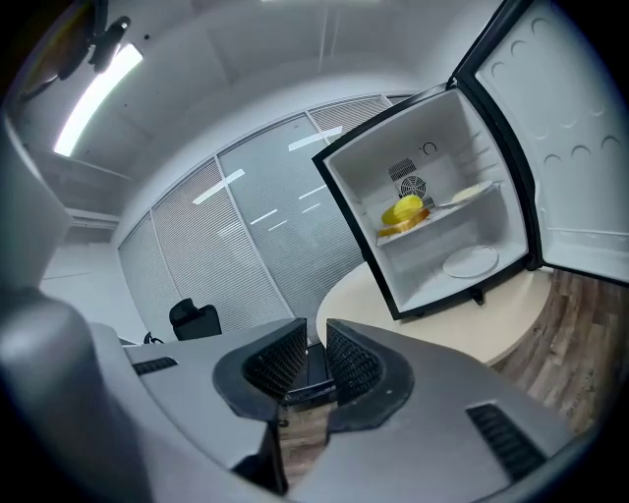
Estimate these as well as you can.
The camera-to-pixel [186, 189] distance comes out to 1.26 m.
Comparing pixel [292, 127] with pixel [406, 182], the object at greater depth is pixel [292, 127].
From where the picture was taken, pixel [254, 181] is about 1.30 m away.
